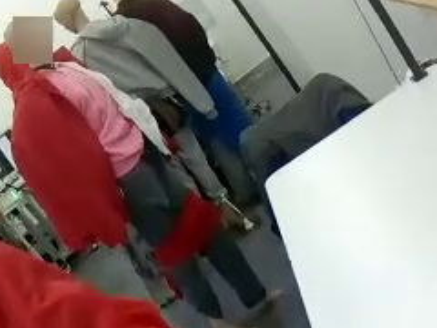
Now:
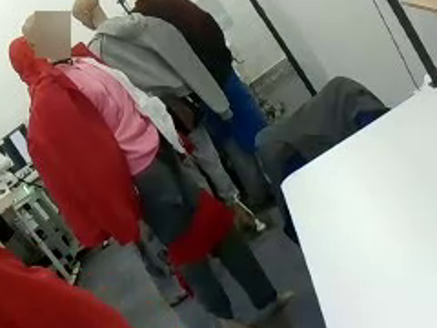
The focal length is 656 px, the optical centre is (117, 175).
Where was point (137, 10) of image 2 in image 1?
[119, 12]
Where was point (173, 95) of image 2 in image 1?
[158, 96]
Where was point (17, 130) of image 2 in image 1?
[3, 135]
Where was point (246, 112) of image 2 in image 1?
[231, 110]
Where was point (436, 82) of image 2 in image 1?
[417, 76]
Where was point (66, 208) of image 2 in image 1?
[54, 212]
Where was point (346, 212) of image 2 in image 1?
[331, 209]
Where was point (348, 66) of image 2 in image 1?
[331, 62]
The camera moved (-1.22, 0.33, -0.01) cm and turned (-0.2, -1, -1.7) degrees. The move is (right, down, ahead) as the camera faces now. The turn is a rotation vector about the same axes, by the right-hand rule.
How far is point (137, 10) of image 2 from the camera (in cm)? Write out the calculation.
Match in image 1: (119, 12)
Lens distortion: small
Without the rotation = (119, 12) rotated by (0.2, 1, 1.7) degrees = (135, 10)
Shift in x = 135 - 137 = -2 px, too small to triangulate
Depth ≈ 345.7 cm
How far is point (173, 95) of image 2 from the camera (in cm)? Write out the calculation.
Match in image 1: (158, 96)
Lens distortion: small
Without the rotation = (158, 96) rotated by (0.2, 1, 1.7) degrees = (172, 95)
Shift in x = 172 - 173 = -1 px, too small to triangulate
Depth ≈ 347.0 cm
